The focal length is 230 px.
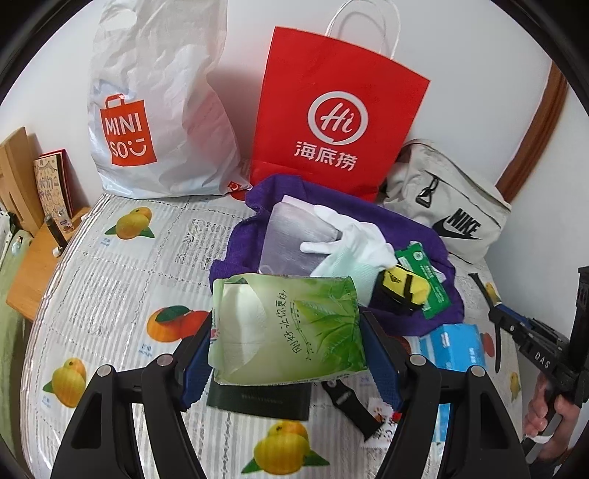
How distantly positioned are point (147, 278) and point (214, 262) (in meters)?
0.103

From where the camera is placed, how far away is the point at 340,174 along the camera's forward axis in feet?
1.138

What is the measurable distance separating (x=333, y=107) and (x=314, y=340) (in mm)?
297

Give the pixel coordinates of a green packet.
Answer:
[430, 276]

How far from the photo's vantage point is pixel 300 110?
0.886ft

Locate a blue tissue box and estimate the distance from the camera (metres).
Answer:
(454, 344), 0.211 metres

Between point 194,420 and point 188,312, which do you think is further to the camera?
point 188,312

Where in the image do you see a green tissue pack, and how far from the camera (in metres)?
[287, 327], 0.098 metres

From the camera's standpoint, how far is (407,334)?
0.267 metres

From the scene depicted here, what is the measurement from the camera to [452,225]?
1.196 feet

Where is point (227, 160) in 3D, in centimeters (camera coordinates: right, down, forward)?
(-9.8, -14.7, 31.9)

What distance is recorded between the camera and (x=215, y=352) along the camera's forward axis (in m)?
0.086

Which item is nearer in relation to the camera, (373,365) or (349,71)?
(373,365)

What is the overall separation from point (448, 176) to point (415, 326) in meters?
0.292

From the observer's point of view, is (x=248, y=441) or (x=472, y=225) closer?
(x=248, y=441)

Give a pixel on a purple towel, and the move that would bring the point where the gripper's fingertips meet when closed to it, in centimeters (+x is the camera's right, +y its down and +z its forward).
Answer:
[411,232], offset (22.7, -7.9, 25.1)

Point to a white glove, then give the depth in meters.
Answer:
[353, 243], 0.270 meters

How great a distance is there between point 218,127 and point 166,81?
0.358ft

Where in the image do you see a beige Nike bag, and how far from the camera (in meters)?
(452,213), 0.354 meters

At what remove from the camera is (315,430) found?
0.592ft

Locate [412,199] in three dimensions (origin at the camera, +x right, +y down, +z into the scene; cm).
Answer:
(22.9, -10.7, 37.4)

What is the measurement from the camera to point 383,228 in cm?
38.5

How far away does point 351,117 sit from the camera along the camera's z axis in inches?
10.60
